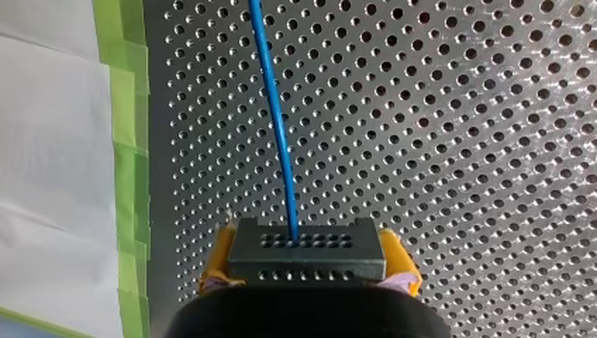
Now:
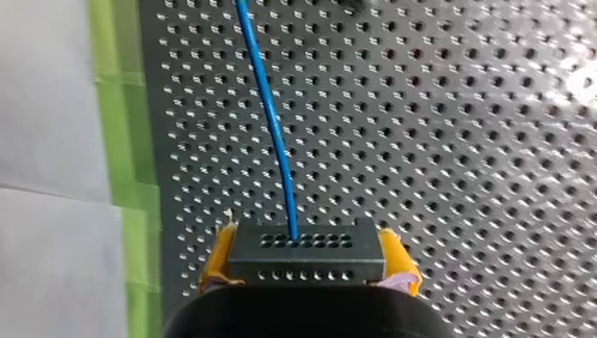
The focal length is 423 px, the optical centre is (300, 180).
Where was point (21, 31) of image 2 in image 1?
out of view
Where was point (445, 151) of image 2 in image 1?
[454, 42]
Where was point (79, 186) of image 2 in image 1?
[65, 38]
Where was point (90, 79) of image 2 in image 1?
out of view
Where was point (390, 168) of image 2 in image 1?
[394, 54]
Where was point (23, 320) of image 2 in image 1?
[14, 170]
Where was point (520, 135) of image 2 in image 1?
[535, 33]
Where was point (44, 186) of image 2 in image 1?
[28, 35]
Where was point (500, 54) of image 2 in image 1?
out of view
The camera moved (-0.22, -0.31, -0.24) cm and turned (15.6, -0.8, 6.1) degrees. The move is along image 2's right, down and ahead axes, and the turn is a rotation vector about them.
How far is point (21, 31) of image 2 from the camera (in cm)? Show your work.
In image 1: out of view, so can't triangulate
Estimated depth: about 39.7 cm
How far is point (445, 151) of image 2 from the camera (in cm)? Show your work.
In image 1: (454, 42)
Lens distortion: small
Corrected for the turn = (454, 42) rotated by (-15.6, 0.8, -6.1) degrees = (443, 146)
Parallax in y = 146 - 151 = -5 px, too small to triangulate
Estimated depth: about 34.1 cm
